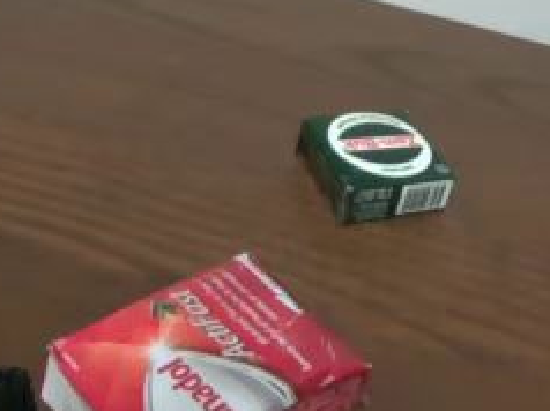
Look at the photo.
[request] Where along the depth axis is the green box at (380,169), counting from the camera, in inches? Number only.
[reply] 14.8
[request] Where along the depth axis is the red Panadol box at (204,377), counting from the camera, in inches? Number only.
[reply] 9.5
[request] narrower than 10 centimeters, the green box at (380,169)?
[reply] Yes.
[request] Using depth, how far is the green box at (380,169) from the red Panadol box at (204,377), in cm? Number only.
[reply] 15.8
